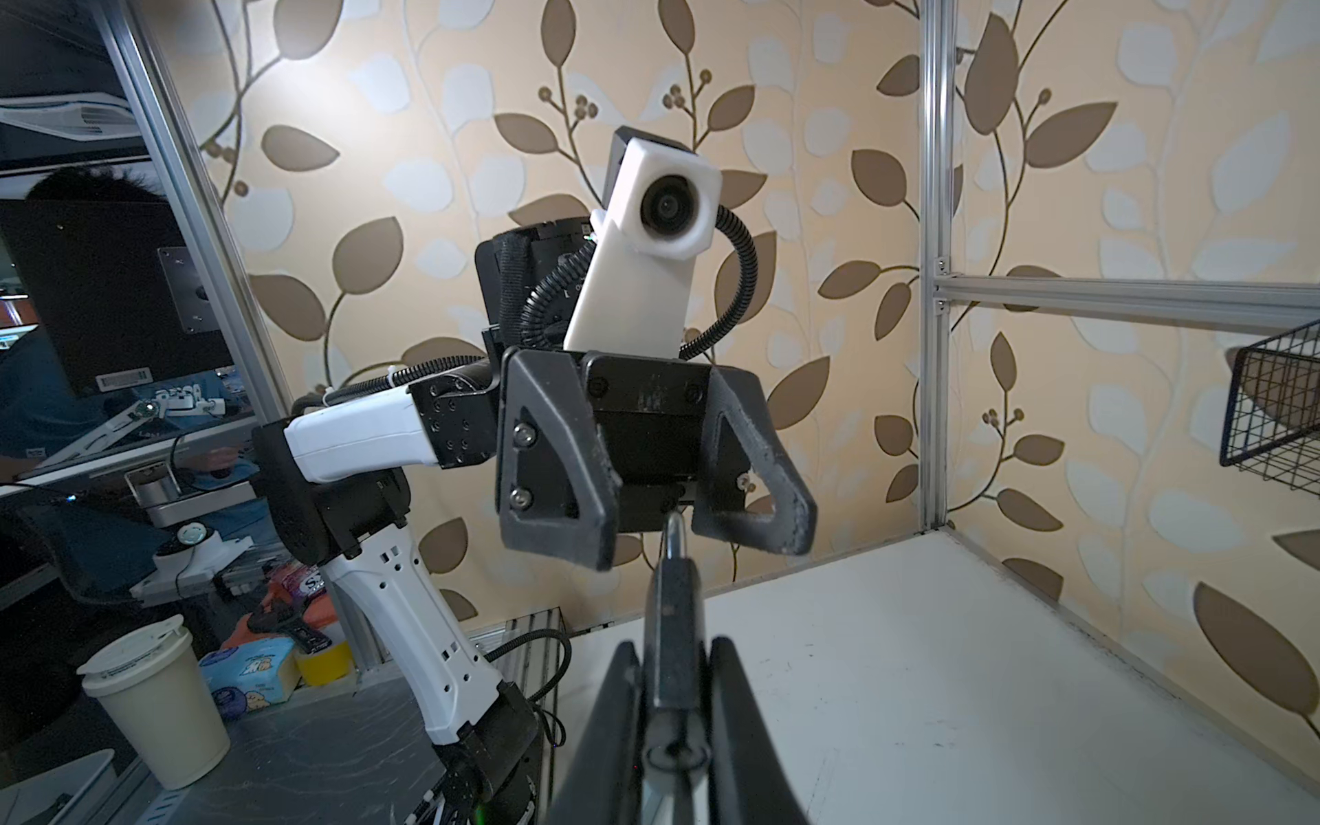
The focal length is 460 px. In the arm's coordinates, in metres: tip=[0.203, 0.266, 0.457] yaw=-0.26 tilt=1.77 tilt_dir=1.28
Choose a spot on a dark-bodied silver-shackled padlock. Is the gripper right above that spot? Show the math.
Dark-bodied silver-shackled padlock: at (671, 628)
Going straight down, the gripper lands at: (671, 665)
Offset right in the image: about 0.001 m
Offset up in the image: about -0.004 m
Image right, in the arm's axes = (cos(yaw), sin(yaw)) = (cos(-0.26), sin(-0.26)) = (0.966, -0.257)
Image up, in the arm's axes = (-sin(yaw), cos(yaw)) = (0.257, 0.966)
Move = offset right * image right + offset up * image up = 0.001 * (0.966, -0.257) + (-0.004) * (0.257, 0.966) = (0.000, -0.004) m
New position = tip + move = (0.203, 0.266) + (0.000, -0.004) = (0.203, 0.262) m
Length of the move = sqrt(0.000^2 + (-0.004)^2) = 0.004 m
Lined up (within 0.02 m)? 0.004 < 0.02, so yes
